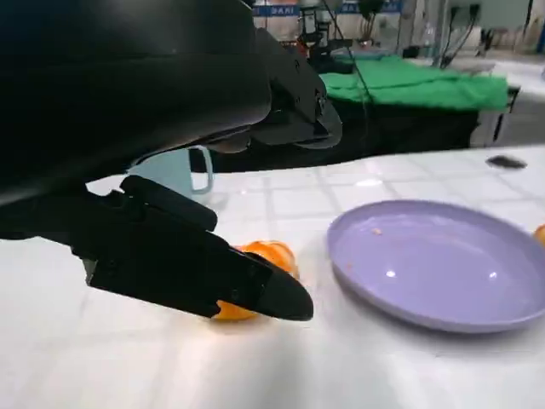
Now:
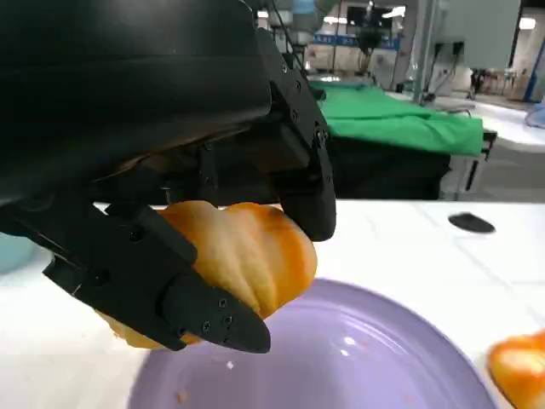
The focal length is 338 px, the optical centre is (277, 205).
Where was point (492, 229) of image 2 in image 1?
[525, 165]
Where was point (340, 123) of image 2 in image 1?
[380, 92]
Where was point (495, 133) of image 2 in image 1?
[517, 88]
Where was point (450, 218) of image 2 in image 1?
[488, 161]
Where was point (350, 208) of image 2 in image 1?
[404, 160]
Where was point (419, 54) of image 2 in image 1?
[436, 21]
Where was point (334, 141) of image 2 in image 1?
[376, 108]
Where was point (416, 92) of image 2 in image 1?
[435, 57]
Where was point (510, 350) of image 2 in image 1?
out of view
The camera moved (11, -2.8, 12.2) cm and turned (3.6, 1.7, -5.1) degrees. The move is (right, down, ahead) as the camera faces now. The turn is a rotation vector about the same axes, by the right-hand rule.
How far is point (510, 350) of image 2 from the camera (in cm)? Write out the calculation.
In image 1: out of view, so can't triangulate
Depth by eye ≈ 22.0 cm
